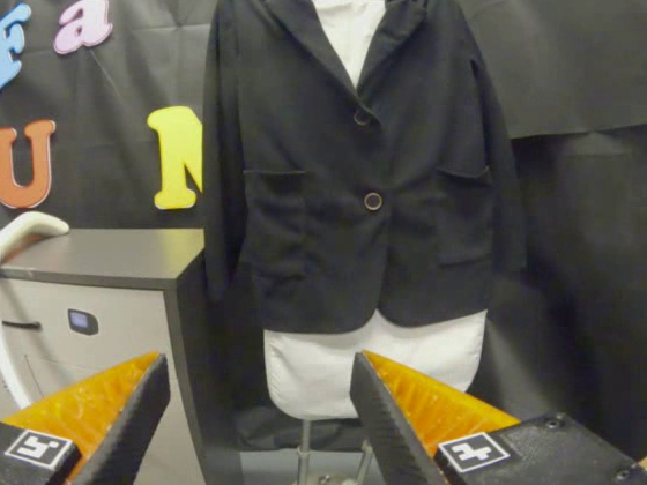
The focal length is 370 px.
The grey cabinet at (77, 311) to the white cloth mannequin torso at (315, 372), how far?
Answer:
35.1 cm
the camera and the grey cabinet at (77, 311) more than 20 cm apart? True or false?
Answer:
true
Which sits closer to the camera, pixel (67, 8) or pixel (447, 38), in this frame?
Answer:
pixel (447, 38)
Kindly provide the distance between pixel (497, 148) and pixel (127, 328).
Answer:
60.9 cm
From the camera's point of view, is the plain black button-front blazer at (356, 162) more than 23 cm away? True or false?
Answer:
true
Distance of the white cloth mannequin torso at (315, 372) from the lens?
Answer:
53.4 cm
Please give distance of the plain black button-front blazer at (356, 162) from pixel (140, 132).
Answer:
74.4 cm
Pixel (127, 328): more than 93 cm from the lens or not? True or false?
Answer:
false
